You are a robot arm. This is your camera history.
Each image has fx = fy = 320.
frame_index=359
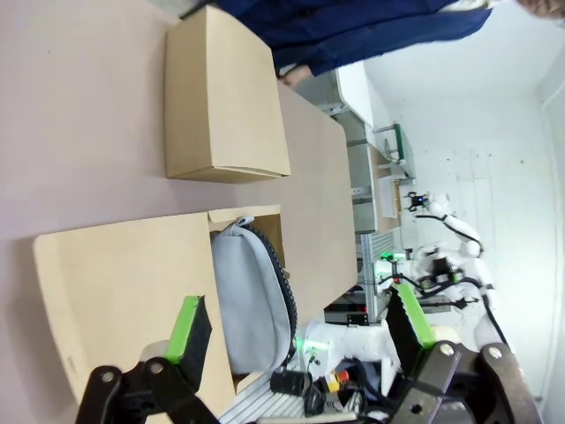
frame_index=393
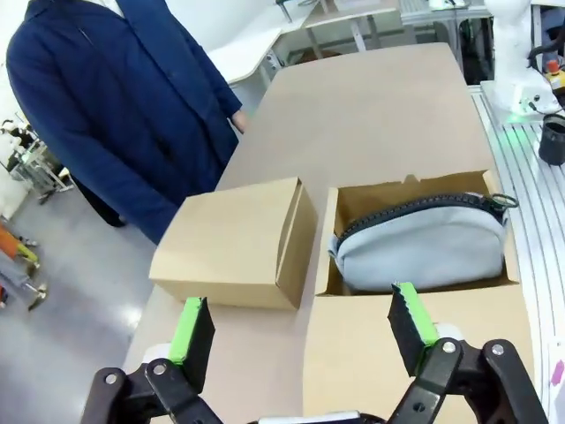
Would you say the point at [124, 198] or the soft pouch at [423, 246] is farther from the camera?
the point at [124, 198]

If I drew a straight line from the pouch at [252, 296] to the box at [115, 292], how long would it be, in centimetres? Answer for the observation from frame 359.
approx. 19.1 cm

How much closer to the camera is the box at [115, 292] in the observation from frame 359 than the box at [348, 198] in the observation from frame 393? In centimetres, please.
21.5 cm

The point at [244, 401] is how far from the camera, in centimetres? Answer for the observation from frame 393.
approx. 38.9 cm

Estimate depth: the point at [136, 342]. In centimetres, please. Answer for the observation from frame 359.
approx. 26.9 cm

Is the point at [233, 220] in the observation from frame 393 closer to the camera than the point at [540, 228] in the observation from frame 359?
yes

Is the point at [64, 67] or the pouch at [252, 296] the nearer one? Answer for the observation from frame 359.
the point at [64, 67]

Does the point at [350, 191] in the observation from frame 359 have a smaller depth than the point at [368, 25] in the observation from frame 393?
yes

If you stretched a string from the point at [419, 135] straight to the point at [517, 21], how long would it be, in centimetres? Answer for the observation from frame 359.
approx. 176.4 cm

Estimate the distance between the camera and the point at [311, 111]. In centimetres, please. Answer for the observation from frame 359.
approx. 90.7 cm

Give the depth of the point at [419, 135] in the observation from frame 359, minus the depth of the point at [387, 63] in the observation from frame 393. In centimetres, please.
242.9 cm

